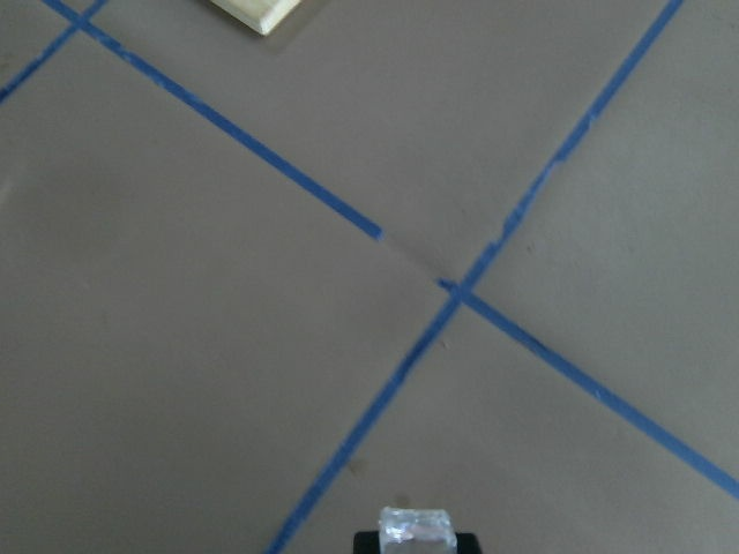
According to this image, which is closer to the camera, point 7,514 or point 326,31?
point 7,514

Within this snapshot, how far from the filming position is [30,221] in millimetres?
403

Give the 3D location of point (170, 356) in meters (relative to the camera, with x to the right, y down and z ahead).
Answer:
(-0.140, 0.056, 0.372)

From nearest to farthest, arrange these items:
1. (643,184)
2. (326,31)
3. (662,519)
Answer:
(662,519) < (643,184) < (326,31)

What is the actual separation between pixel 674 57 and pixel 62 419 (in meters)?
0.539

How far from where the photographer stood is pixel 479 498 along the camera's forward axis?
342 mm

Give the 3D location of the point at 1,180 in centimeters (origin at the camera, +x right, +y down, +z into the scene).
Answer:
(-28.7, -7.4, 41.3)

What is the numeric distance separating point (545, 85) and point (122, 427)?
0.405 m

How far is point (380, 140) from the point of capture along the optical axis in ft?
1.370

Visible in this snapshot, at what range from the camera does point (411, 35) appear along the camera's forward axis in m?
0.446

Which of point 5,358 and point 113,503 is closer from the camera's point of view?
point 113,503

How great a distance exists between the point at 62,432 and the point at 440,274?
280mm

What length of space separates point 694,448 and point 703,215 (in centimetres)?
16.8

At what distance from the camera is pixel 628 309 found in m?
0.375

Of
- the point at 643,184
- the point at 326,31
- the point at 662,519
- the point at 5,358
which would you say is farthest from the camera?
the point at 326,31

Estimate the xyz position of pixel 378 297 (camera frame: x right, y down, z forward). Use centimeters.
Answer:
(0.5, 1.6, 38.2)

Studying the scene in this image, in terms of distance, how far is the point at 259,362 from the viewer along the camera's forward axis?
0.369m

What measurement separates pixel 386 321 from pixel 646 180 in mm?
224

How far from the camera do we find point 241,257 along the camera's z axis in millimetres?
392

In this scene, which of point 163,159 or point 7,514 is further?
point 163,159

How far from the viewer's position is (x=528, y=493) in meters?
0.342

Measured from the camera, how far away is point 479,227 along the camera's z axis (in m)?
0.395

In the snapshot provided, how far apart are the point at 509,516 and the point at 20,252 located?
392 mm
